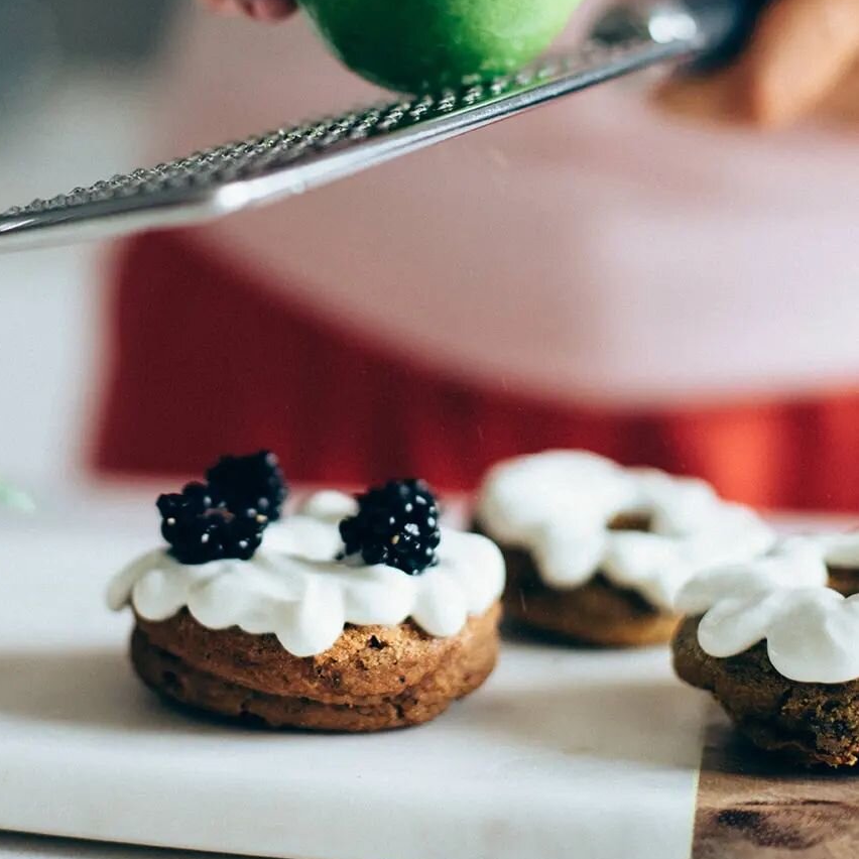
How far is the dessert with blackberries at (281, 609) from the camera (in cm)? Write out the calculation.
Edges: (106, 594), (503, 594)
True size ≈ 7.3 cm
Apparent size = 503 - 106 = 397 px
Focal length ≈ 2330 px
Distance = focal length × true size / apparent size = 2330 × 7.3 / 397 = 42.8 cm
